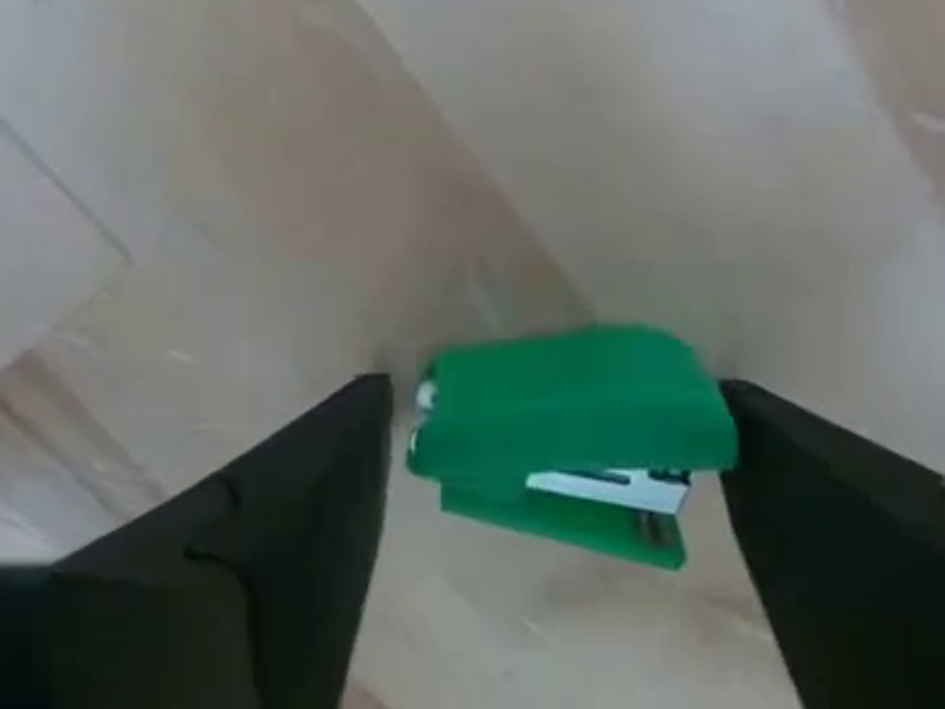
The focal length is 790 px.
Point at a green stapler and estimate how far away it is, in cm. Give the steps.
Location: (558, 439)
Opposite edges: (421, 387), (734, 469)
Apparent size = sqrt((734 - 421)^2 + (469 - 387)^2) = 324 px
Real size ≈ 3.8 cm
Distance from the camera = focal length * real size / apparent size = 790 * 3.8 / 324 = 9.3 cm
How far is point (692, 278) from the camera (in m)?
0.101
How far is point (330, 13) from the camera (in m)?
0.090
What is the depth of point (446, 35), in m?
0.091
